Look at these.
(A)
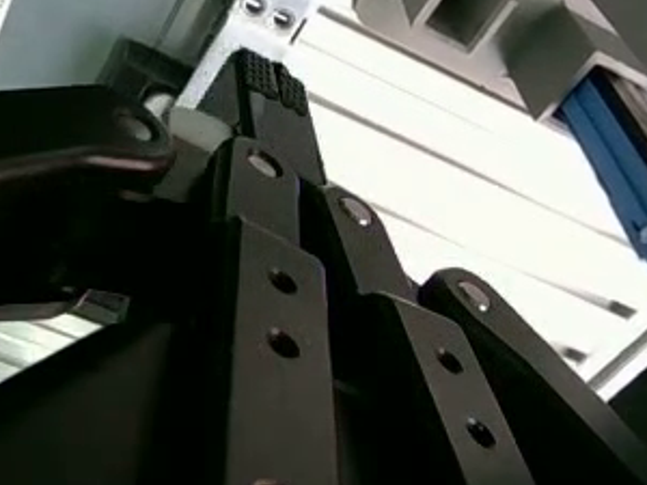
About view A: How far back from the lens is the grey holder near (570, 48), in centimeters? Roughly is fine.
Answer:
35
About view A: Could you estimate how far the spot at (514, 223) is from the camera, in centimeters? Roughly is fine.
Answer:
45
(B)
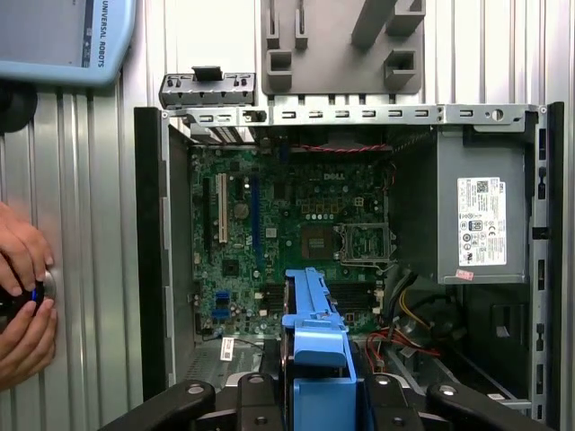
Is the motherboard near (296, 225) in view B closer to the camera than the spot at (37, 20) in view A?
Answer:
no
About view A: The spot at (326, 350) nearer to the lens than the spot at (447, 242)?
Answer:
yes
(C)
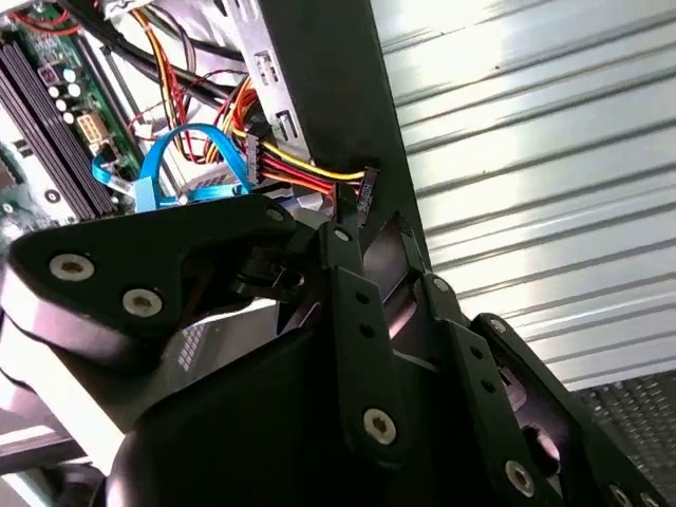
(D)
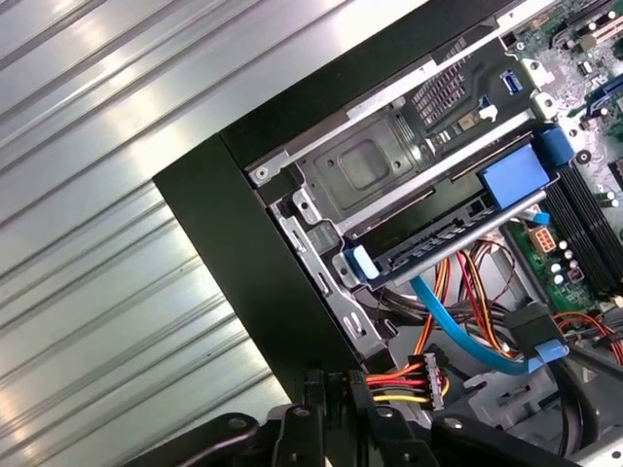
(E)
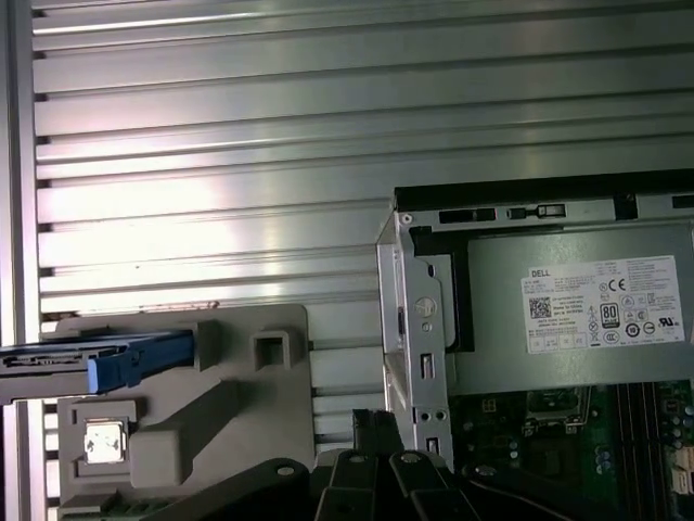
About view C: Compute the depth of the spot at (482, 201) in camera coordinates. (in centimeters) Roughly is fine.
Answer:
36
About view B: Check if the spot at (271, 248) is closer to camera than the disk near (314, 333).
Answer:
no
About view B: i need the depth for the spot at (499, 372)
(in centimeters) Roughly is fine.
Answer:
38
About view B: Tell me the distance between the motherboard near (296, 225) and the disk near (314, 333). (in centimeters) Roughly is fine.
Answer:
32
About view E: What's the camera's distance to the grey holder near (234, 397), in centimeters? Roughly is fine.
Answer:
35
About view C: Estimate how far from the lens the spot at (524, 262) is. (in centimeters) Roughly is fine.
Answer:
40
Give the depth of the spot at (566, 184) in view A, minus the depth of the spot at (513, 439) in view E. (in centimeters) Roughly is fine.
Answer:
10
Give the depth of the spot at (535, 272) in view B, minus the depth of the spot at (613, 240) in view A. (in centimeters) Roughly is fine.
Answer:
-16
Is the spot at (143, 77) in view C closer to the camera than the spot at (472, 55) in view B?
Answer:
yes
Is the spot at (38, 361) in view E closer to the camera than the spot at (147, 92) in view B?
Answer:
yes
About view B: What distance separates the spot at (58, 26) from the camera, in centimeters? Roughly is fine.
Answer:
43
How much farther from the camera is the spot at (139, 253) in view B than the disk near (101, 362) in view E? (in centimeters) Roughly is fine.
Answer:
9
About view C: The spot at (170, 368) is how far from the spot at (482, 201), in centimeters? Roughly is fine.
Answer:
34
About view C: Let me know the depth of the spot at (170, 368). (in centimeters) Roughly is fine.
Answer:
7
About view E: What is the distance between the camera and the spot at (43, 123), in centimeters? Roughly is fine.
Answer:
38
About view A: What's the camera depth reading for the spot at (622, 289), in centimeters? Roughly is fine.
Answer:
49
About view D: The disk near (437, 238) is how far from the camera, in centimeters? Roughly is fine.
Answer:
19
